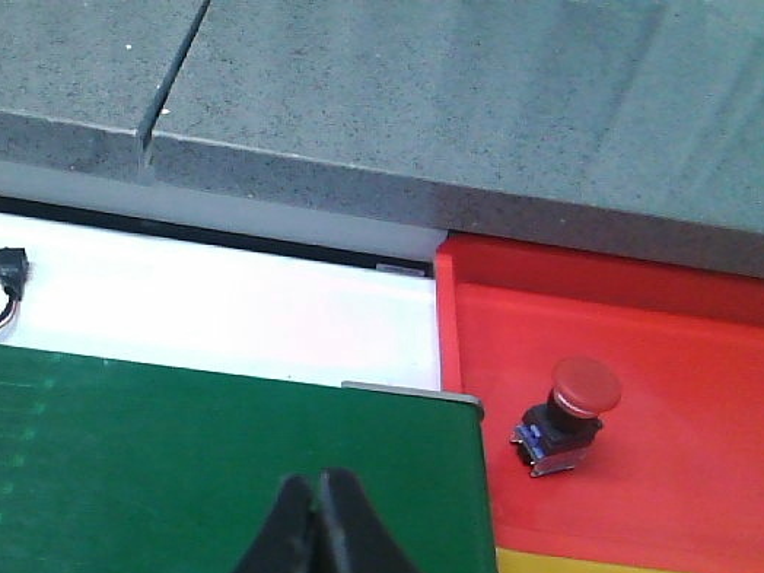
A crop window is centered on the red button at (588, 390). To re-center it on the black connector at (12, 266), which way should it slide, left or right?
left
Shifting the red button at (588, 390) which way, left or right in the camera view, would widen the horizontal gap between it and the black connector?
right
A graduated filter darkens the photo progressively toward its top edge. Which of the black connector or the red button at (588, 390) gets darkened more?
the black connector
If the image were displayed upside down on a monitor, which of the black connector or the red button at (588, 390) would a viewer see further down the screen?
the black connector
